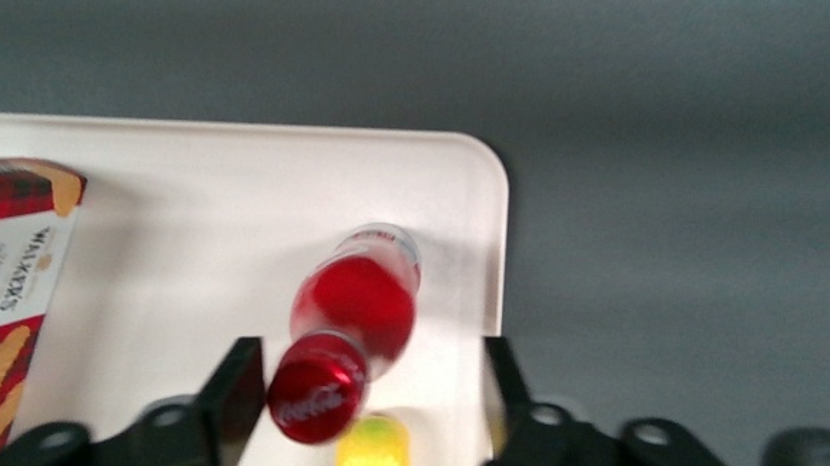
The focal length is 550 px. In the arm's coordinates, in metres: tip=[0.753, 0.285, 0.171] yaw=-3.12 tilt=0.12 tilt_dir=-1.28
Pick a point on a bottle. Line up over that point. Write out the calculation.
Bottle: at (354, 307)
Going straight down, the gripper lands at: (367, 354)
Offset right in the image ≈ -0.008 m
Offset up in the image ≈ 0.004 m
Image right, in the arm's axes = (cos(yaw), sin(yaw)) = (cos(-3.12), sin(-3.12)) = (-1.000, -0.022)
Image up, in the arm's axes = (-sin(yaw), cos(yaw)) = (0.022, -1.000)
Move = offset right * image right + offset up * image up = -0.008 * (-1.000, -0.022) + 0.004 * (0.022, -1.000) = (0.008, -0.004) m
Target = tip + move = (0.753, 0.285) + (0.008, -0.004) = (0.761, 0.281) m
Distance to move = sqrt(0.008^2 + (-0.004)^2) = 0.009 m
Lined up before the move (within 0.02 m)? 0.009 < 0.02, so yes
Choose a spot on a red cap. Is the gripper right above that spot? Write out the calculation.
Red cap: at (315, 392)
Going straight down, the gripper lands at: (367, 354)
Offset right in the image ≈ -0.013 m
Offset up in the image ≈ -0.007 m
Image right, in the arm's axes = (cos(yaw), sin(yaw)) = (cos(-3.12), sin(-3.12)) = (-1.000, -0.022)
Image up, in the arm's axes = (-sin(yaw), cos(yaw)) = (0.022, -1.000)
Move = offset right * image right + offset up * image up = -0.013 * (-1.000, -0.022) + (-0.007) * (0.022, -1.000) = (0.013, 0.007) m
Target = tip + move = (0.753, 0.285) + (0.013, 0.007) = (0.766, 0.292) m
Distance to move = sqrt(0.013^2 + 0.007^2) = 0.015 m
Lined up (within 0.02 m)? 0.015 < 0.02, so yes
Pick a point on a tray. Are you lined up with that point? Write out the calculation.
Tray: at (208, 220)
Going straight down, the gripper lands at: (367, 354)
Offset right in the image ≈ -0.117 m
Offset up in the image ≈ 0.022 m
Image right, in the arm's axes = (cos(yaw), sin(yaw)) = (cos(-3.12), sin(-3.12)) = (-1.000, -0.022)
Image up, in the arm's axes = (-sin(yaw), cos(yaw)) = (0.022, -1.000)
Move = offset right * image right + offset up * image up = -0.117 * (-1.000, -0.022) + 0.022 * (0.022, -1.000) = (0.117, -0.019) m
Target = tip + move = (0.753, 0.285) + (0.117, -0.019) = (0.870, 0.266) m
Distance to move = sqrt(0.117^2 + (-0.019)^2) = 0.119 m
Lined up (within 0.02 m)? 0.119 >= 0.02, so no
